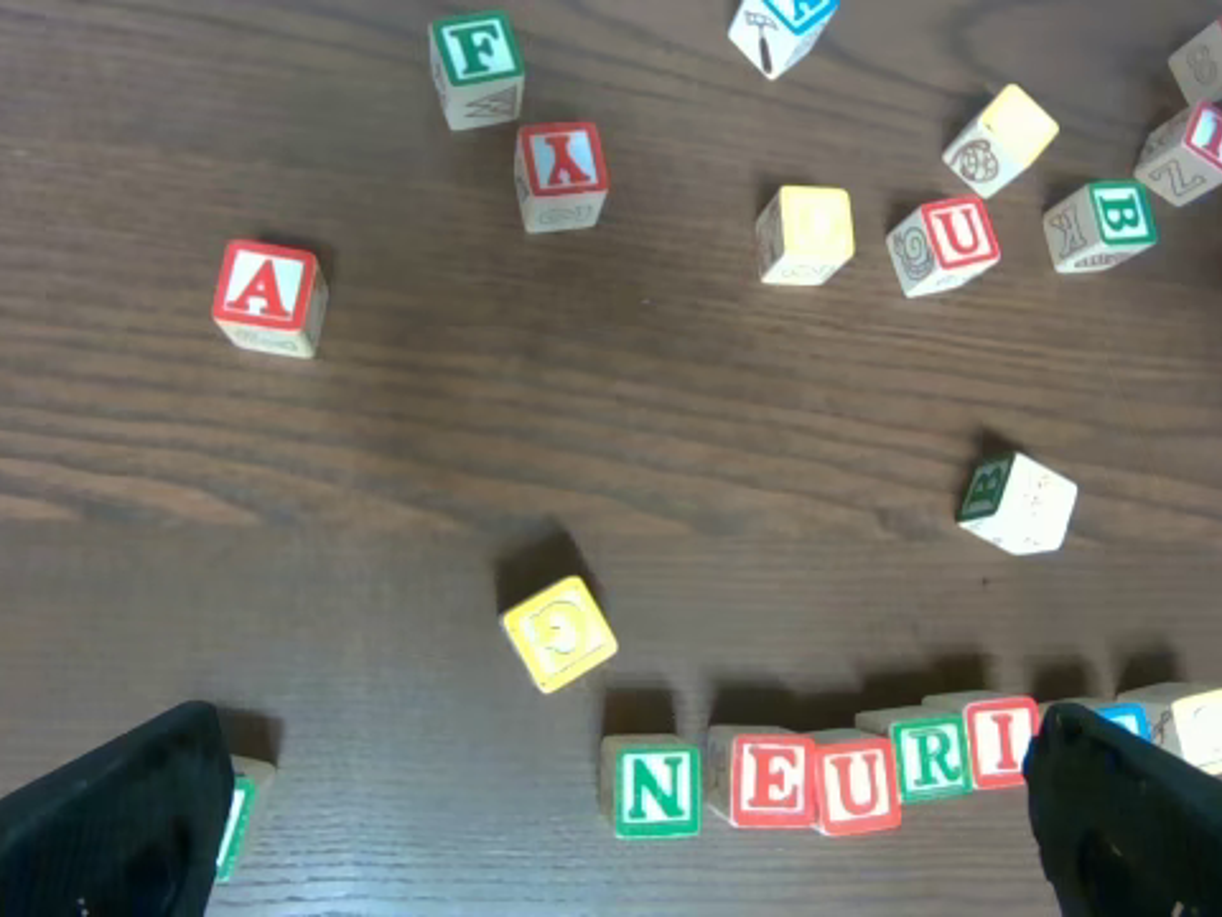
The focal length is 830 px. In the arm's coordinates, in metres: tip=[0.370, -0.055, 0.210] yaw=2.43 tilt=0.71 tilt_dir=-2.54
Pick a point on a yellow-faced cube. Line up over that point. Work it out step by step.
Yellow-faced cube: at (1009, 136)
Going straight down, the gripper lands at: (490, 679)
Gap right in the image ~ 0.210 m
Gap up in the image ~ 0.228 m
Image right, in the arm's axes = (cos(yaw), sin(yaw)) = (cos(2.43), sin(2.43)) = (-0.757, 0.653)
Image up, in the arm's axes = (-sin(yaw), cos(yaw)) = (-0.653, -0.757)
Move = gap right * image right + gap up * image up = 0.210 * (-0.757, 0.653) + 0.228 * (-0.653, -0.757) = (-0.308, -0.035) m
New position = tip + move = (0.370, -0.055) + (-0.308, -0.035) = (0.062, -0.090) m
Length of the move = sqrt((-0.308)**2 + (-0.035)**2) = 0.310 m
Lined up before the move (within 0.02 m)? 0.310 >= 0.02, so no
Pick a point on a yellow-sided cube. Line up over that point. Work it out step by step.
Yellow-sided cube: at (556, 627)
Going straight down, the gripper lands at: (490, 679)
Gap right in the image ~ 0.020 m
Gap up in the image ~ 0.018 m
Image right, in the arm's axes = (cos(yaw), sin(yaw)) = (cos(2.43), sin(2.43)) = (-0.757, 0.653)
Image up, in the arm's axes = (-sin(yaw), cos(yaw)) = (-0.653, -0.757)
Move = gap right * image right + gap up * image up = 0.020 * (-0.757, 0.653) + 0.018 * (-0.653, -0.757) = (-0.027, -0.001) m
New position = tip + move = (0.370, -0.055) + (-0.027, -0.001) = (0.343, -0.056) m
Length of the move = sqrt((-0.027)**2 + (-0.001)**2) = 0.027 m
Lined up before the move (within 0.02 m)? 0.027 >= 0.02, so no
